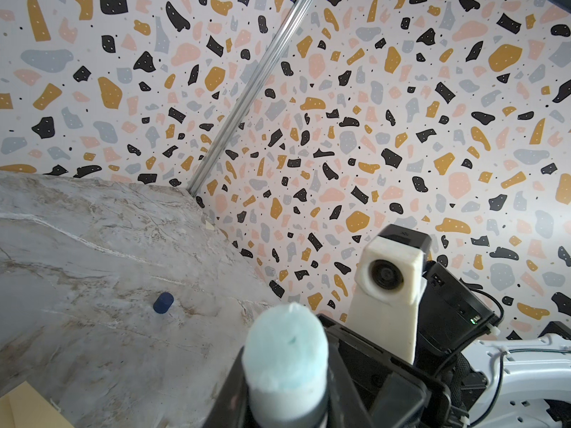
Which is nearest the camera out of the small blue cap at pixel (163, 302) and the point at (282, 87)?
Looks like the small blue cap at pixel (163, 302).
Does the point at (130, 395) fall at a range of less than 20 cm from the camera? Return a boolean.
false
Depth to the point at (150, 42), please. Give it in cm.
Roughly 50.2 cm from the viewpoint.
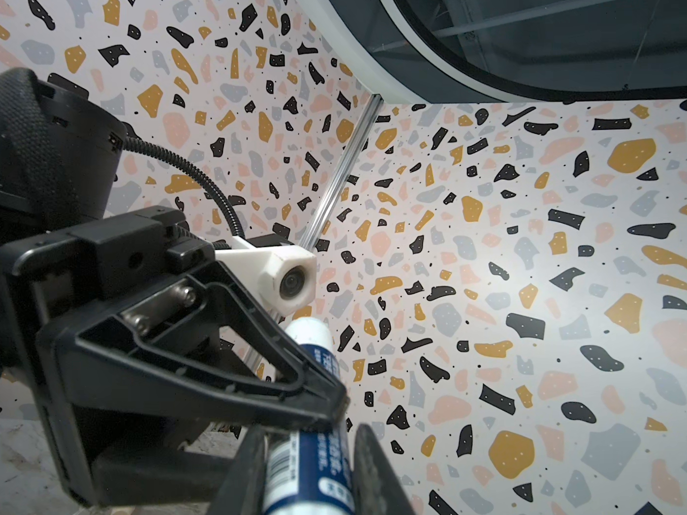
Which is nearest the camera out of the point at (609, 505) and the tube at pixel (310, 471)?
Looks like the tube at pixel (310, 471).
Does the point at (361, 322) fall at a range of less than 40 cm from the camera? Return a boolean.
false
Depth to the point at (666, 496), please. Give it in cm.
Roughly 45.0 cm from the viewpoint.
